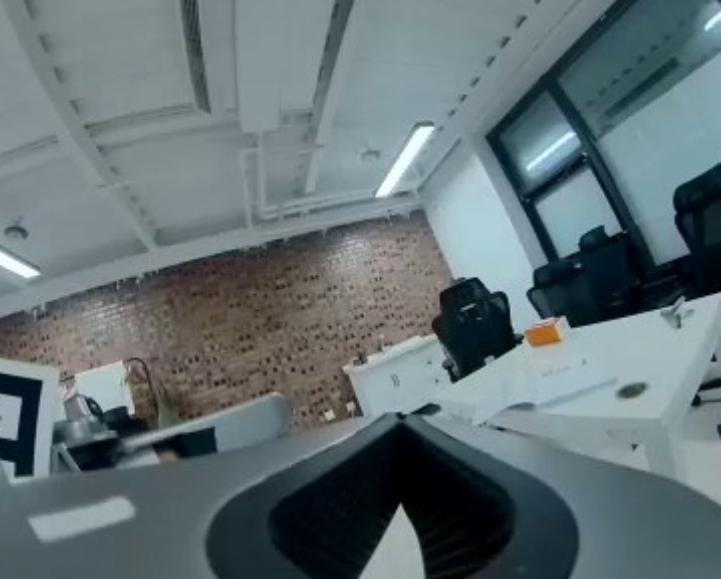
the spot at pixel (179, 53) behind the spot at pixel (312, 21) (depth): 0.6 feet
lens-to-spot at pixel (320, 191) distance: 10.7 feet
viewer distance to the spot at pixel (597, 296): 5.8 feet
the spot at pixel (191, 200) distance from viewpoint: 9.4 feet
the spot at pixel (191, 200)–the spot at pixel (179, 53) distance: 5.5 feet
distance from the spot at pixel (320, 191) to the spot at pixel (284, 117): 3.6 feet
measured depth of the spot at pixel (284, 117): 7.4 feet
